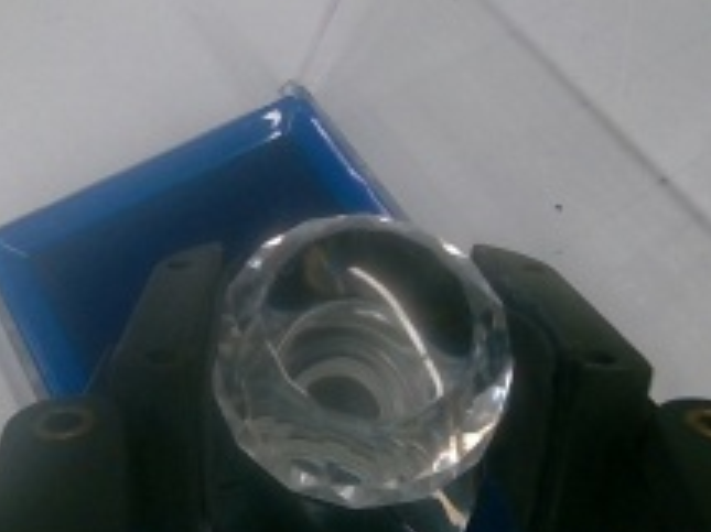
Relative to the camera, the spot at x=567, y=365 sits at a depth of 3.1 inches.
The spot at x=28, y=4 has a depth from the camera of 8.0 inches.
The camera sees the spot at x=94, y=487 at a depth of 2.4 inches.
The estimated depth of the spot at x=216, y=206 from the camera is 6.3 inches.
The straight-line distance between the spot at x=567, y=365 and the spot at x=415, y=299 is 0.7 inches.
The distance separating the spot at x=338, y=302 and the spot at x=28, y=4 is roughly 6.6 inches.
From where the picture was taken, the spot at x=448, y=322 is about 3.4 inches away.
